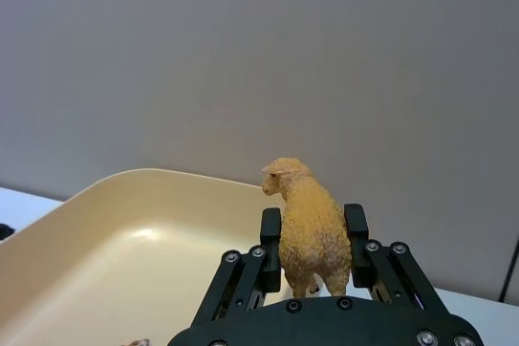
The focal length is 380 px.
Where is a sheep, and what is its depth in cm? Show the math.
Pixel: (314, 242)
Edges: (281, 234), (343, 218)
Size in the image = √((343 - 281)² + (234 - 218)²) = 64 px
True size ≈ 2.7 cm
Depth = focal length · true size / size in the image = 380 · 2.7 / 64 = 16.0 cm
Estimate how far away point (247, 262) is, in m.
0.149
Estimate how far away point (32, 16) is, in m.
0.396
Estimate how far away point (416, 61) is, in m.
0.306
